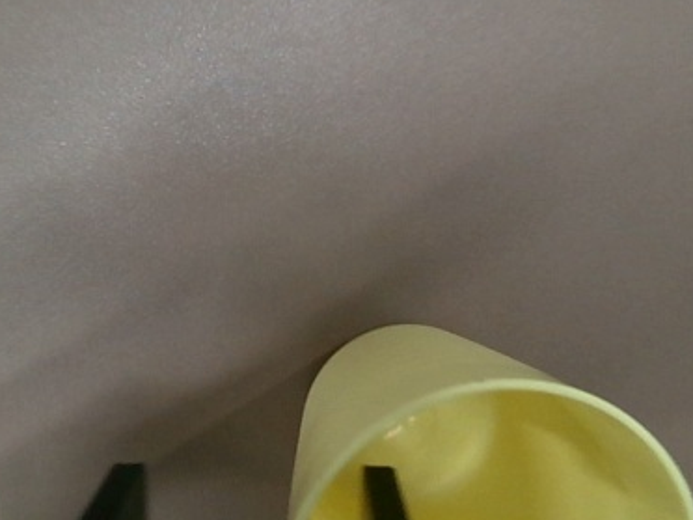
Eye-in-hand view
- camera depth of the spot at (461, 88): 20.0 centimetres
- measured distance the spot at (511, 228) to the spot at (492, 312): 2.5 centimetres
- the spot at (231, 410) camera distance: 20.9 centimetres
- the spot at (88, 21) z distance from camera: 18.4 centimetres
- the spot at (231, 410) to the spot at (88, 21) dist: 11.5 centimetres
